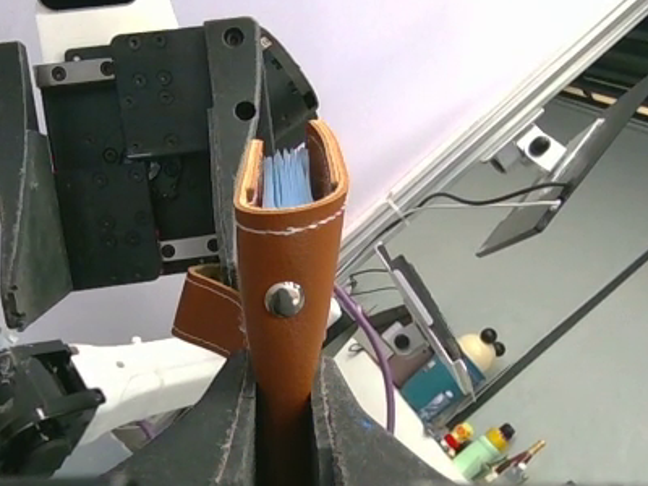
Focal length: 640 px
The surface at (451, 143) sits 81.8 cm from the camera.
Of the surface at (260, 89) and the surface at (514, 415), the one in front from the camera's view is the surface at (260, 89).
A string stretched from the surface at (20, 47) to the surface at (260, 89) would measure 9.4 cm.
